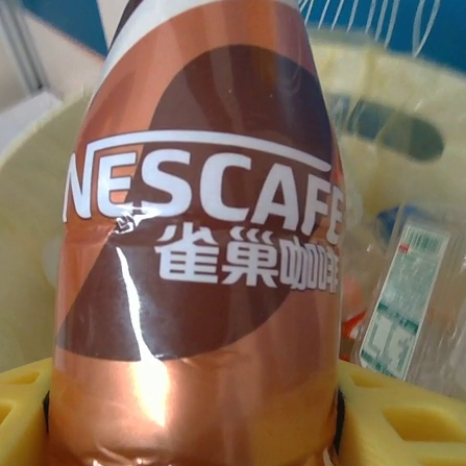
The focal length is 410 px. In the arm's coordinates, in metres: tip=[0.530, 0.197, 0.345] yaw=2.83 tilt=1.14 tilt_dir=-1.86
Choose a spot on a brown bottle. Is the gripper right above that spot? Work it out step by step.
Brown bottle: at (199, 318)
Spot straight below the gripper: (195, 378)
Offset right in the image ≈ 0.002 m
Offset up in the image ≈ -0.005 m, after correcting for the viewing angle (in raw pixels, the point is above the landing spot)
Image right, in the arm's axes = (cos(yaw), sin(yaw)) = (cos(2.83), sin(2.83)) = (-0.952, 0.307)
Image up, in the arm's axes = (-sin(yaw), cos(yaw)) = (-0.307, -0.952)
Move = offset right · image right + offset up · image up = 0.002 · (-0.952, 0.307) + (-0.005) · (-0.307, -0.952) = (0.000, 0.005) m
Goal = tip + move = (0.530, 0.197) + (0.000, 0.005) = (0.530, 0.202) m
Length of the move = √(0.000² + 0.005²) = 0.005 m
Lined up (within 0.02 m)? 0.005 < 0.02, so yes
